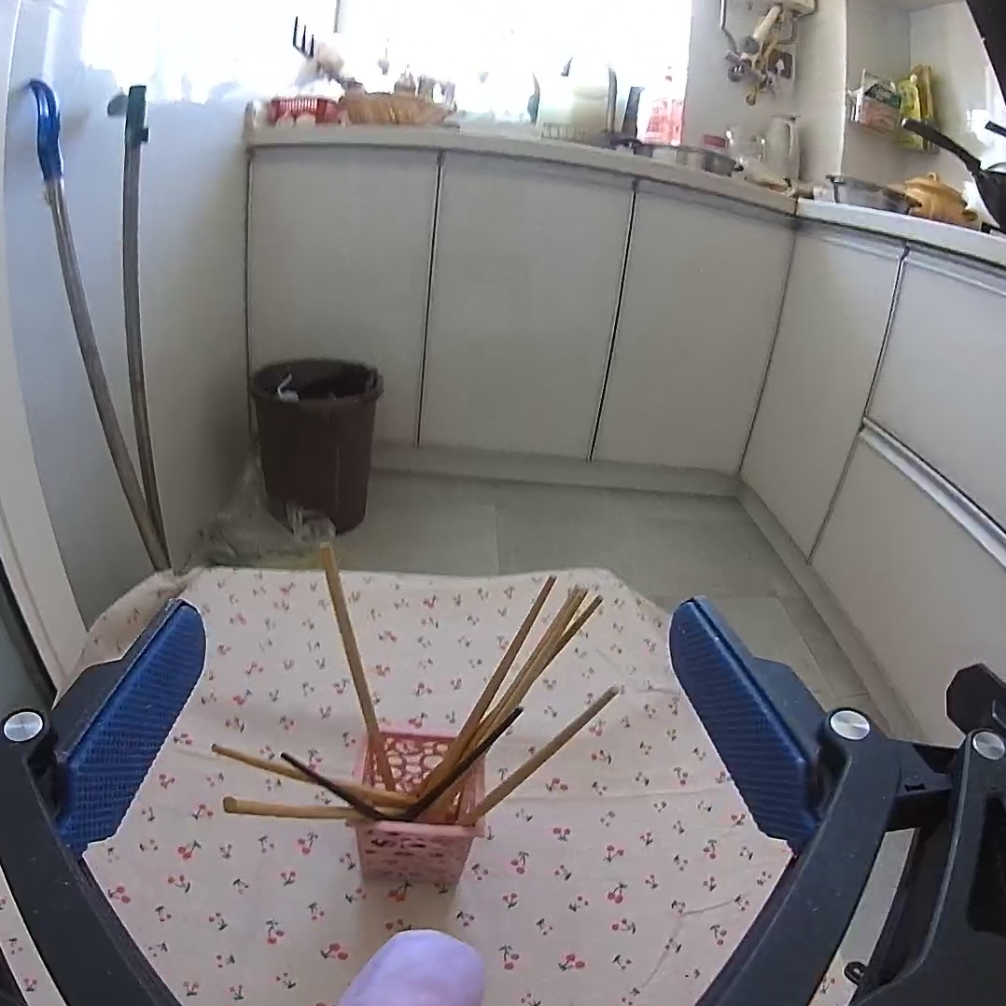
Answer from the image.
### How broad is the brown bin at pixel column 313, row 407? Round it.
22 centimeters

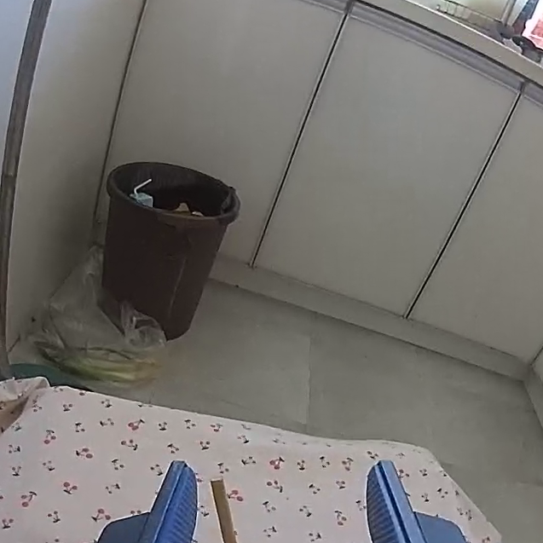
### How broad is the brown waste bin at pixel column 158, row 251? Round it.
22 centimeters

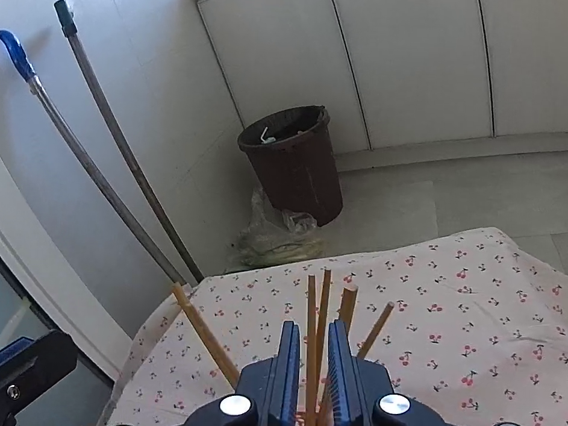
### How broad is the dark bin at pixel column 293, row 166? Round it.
21 centimeters

